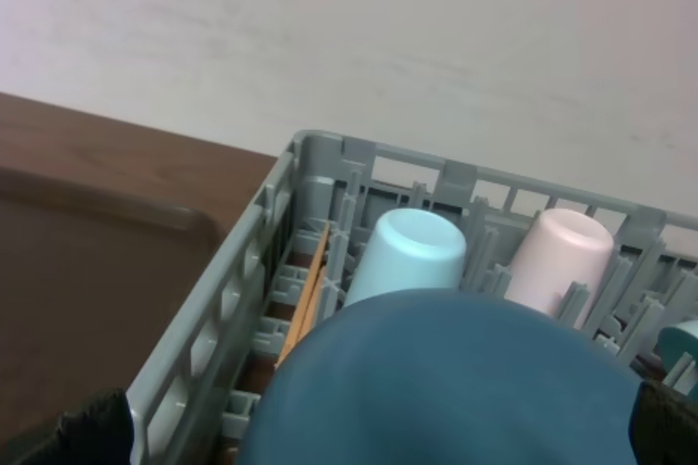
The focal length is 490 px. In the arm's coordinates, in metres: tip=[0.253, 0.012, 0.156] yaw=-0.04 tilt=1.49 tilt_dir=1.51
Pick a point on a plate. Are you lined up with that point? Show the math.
Plate: at (449, 416)
Where the gripper would land, going straight down: below the picture
Gap right in the picture: about 0.033 m
Gap up in the picture: about 0.053 m
Picture right, in the arm's axes = (cos(yaw), sin(yaw)) = (cos(-0.04), sin(-0.04)) = (0.999, -0.040)
Picture up, in the arm's axes = (-sin(yaw), cos(yaw)) = (0.040, 0.999)
Move = gap right * picture right + gap up * picture up = 0.033 * (0.999, -0.040) + 0.053 * (0.040, 0.999) = (0.035, 0.052) m
Target = tip + move = (0.253, 0.012) + (0.035, 0.052) = (0.288, 0.064) m
Distance to move = sqrt(0.035^2 + 0.052^2) = 0.063 m
Lined up (within 0.02 m)? 0.063 >= 0.02, so no
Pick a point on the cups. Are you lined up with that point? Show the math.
Cups: at (412, 258)
Where the gripper would land, going straight down: below the picture
Gap right in the picture: about 0.026 m
Gap up in the picture: about 0.169 m
Picture right, in the arm's axes = (cos(yaw), sin(yaw)) = (cos(-0.04), sin(-0.04)) = (0.999, -0.040)
Picture up, in the arm's axes = (-sin(yaw), cos(yaw)) = (0.040, 0.999)
Move = gap right * picture right + gap up * picture up = 0.026 * (0.999, -0.040) + 0.169 * (0.040, 0.999) = (0.033, 0.168) m
Target = tip + move = (0.253, 0.012) + (0.033, 0.168) = (0.286, 0.180) m
Distance to move = sqrt(0.033^2 + 0.168^2) = 0.171 m
Lined up (within 0.02 m)? 0.171 >= 0.02, so no
